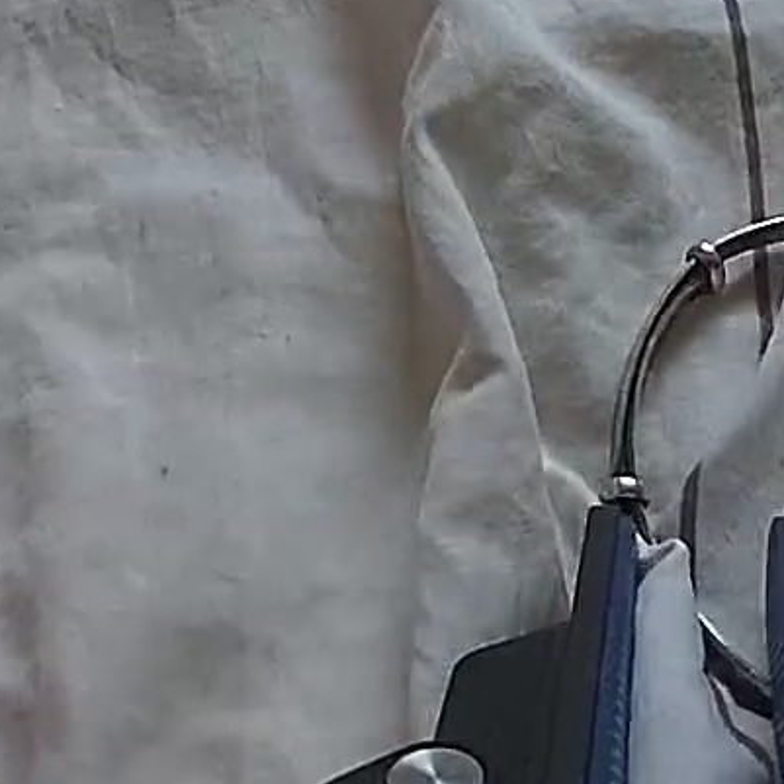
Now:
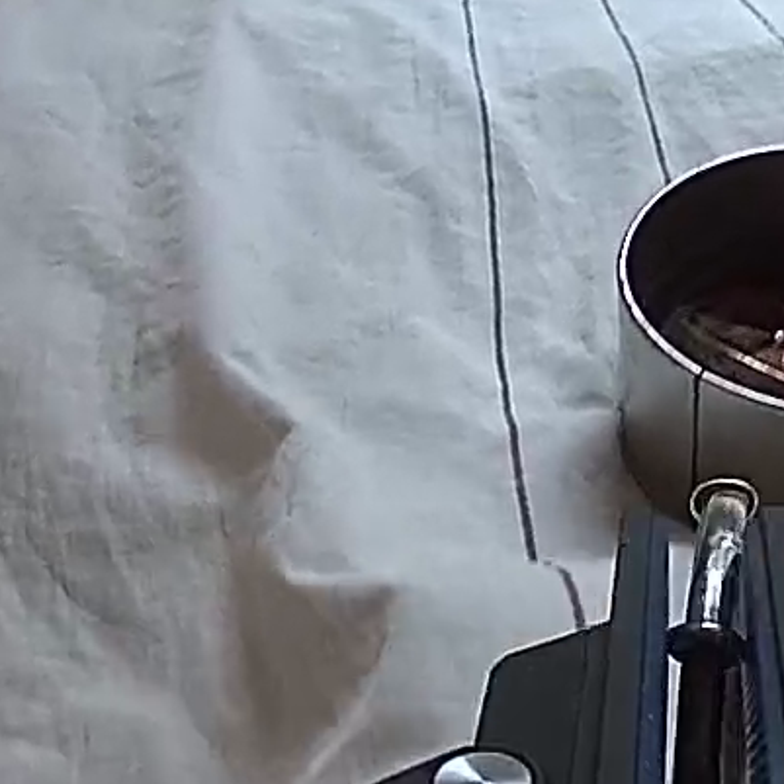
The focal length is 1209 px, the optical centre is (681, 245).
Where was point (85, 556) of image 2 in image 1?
[142, 23]
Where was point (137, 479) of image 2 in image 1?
out of view
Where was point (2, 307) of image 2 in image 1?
out of view
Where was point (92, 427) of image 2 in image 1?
out of view
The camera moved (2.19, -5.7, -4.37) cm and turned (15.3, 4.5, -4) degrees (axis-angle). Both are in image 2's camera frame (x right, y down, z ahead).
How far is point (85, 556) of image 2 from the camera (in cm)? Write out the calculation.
Same point in image 1: (142, 23)
Lens distortion: too large to triangulate
Depth by eye ≈ 21.5 cm
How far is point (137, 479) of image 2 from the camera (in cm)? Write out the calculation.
Same point in image 1: out of view, so can't triangulate
Depth by eye ≈ 22.8 cm
